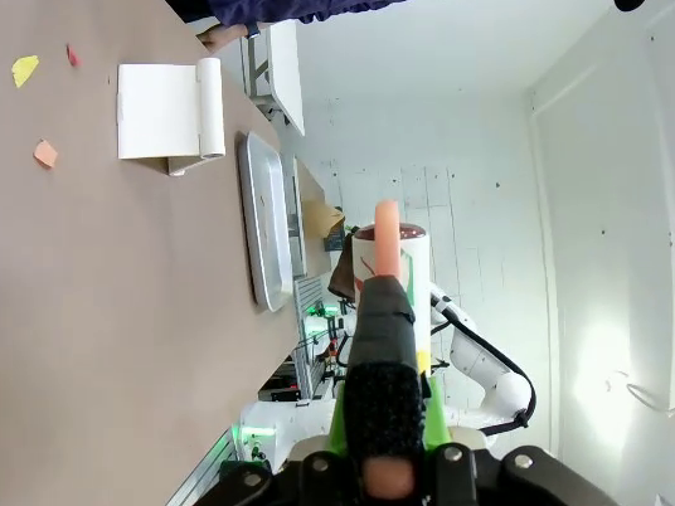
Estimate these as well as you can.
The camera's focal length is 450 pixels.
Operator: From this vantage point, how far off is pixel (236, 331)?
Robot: 716 millimetres
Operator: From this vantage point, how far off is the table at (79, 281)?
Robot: 330 millimetres
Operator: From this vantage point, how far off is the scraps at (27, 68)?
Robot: 266 millimetres
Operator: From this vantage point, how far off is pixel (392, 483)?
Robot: 100 millimetres
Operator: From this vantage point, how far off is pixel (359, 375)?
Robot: 108 millimetres
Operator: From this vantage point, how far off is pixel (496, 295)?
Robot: 4023 millimetres
